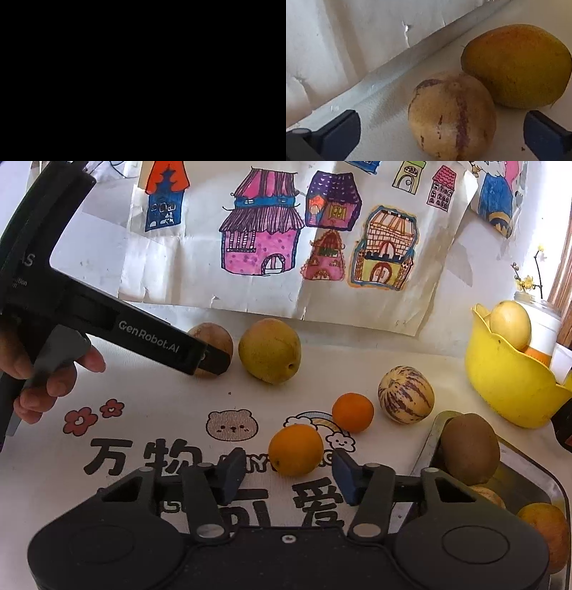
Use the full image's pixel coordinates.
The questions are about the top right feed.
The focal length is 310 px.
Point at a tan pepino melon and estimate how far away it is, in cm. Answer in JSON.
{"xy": [451, 117], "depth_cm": 14.5}
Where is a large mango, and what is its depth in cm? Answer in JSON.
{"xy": [516, 65], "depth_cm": 17.4}
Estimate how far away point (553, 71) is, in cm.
17.3
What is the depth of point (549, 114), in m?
0.199
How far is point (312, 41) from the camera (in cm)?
11.9
